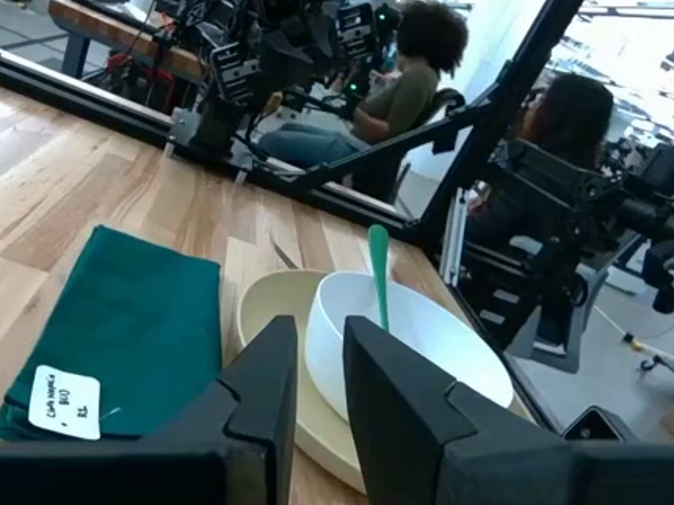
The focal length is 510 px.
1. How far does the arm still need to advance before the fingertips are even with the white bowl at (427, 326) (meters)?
Roughly 0.299 meters ahead of the tips.
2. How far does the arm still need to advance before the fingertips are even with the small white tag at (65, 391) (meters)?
Roughly 0.131 meters ahead of the tips.
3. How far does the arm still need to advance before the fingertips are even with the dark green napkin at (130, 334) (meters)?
Roughly 0.204 meters ahead of the tips.
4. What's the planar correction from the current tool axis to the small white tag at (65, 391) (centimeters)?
To line the gripper up with the small white tag at (65, 391) in its own frame, it should move 12.7 centimeters left and 10.5 centimeters down.
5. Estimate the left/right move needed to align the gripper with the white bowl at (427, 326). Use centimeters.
11.5 centimeters right, approximately.
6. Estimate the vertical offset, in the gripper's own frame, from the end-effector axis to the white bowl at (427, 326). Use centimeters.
The up/down offset of the white bowl at (427, 326) from the tool axis, in the end effector's frame, is 15.6 centimeters down.
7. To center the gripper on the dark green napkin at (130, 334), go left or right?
Left for the dark green napkin at (130, 334).
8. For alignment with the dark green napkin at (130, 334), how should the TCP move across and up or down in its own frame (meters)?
Move the gripper 0.113 meters left and 0.111 meters down.
